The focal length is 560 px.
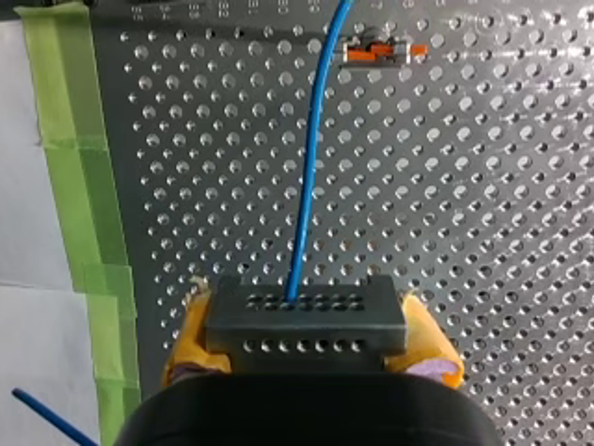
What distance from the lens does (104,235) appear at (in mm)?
438

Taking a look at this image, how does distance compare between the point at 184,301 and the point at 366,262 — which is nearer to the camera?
the point at 366,262

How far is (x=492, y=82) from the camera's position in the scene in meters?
0.367

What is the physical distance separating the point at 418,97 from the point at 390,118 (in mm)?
23

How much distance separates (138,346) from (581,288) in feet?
1.147

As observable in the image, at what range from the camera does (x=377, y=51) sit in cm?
21.9

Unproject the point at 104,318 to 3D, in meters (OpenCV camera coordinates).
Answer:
(-0.160, 0.080, 0.463)

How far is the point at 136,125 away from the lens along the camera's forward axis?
408 mm

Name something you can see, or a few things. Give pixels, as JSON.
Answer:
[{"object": "black connector", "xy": [305, 322]}, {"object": "blue cable", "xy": [314, 158]}]

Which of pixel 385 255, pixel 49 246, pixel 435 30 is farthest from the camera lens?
pixel 49 246

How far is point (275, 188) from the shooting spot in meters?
0.409

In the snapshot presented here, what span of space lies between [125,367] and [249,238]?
16.5cm

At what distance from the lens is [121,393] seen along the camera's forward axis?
0.486 metres

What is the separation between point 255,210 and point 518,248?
0.193m

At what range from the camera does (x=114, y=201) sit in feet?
1.404

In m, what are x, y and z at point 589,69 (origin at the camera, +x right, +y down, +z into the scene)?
(0.185, -0.097, 0.358)

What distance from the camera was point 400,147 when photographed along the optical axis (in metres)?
0.388

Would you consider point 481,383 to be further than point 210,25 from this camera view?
Yes
